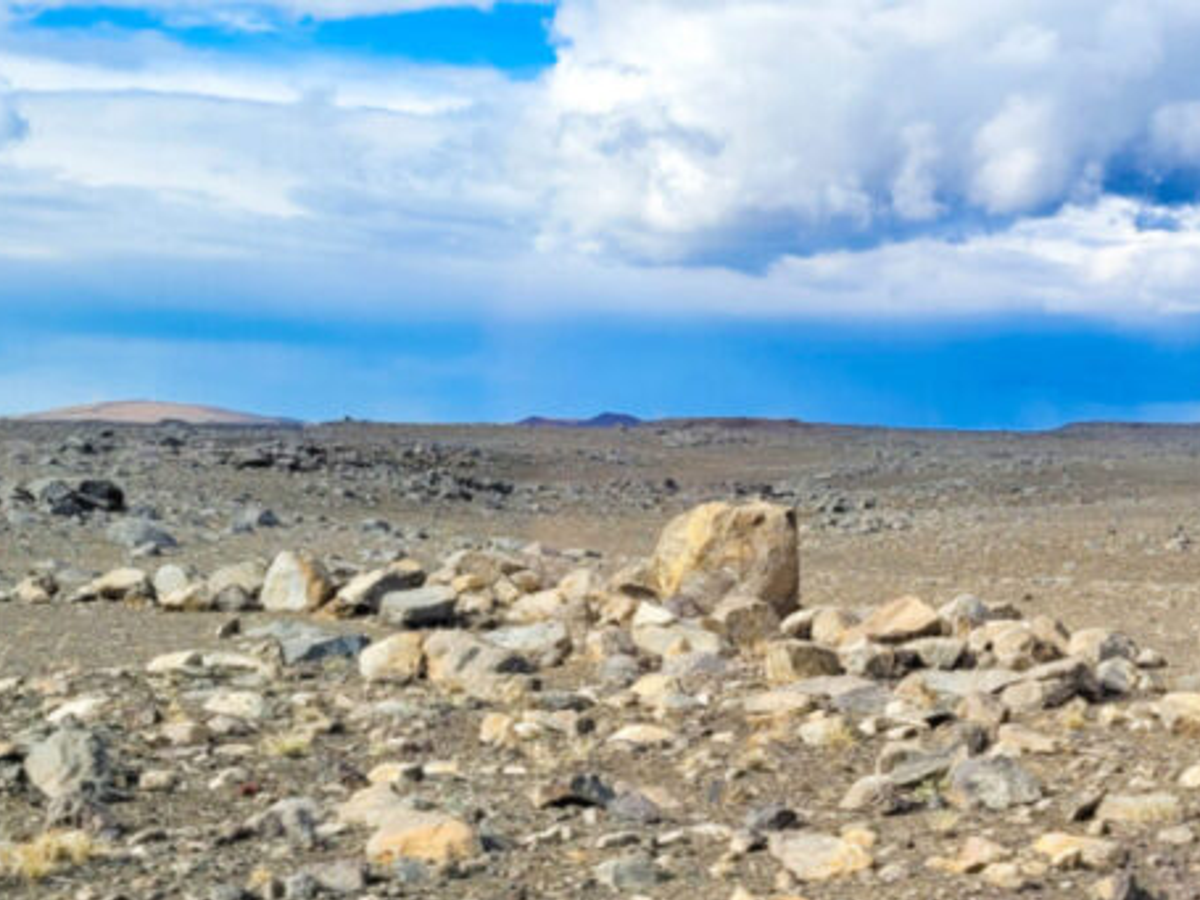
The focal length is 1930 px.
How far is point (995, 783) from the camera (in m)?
7.40
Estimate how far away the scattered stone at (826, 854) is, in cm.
662.1
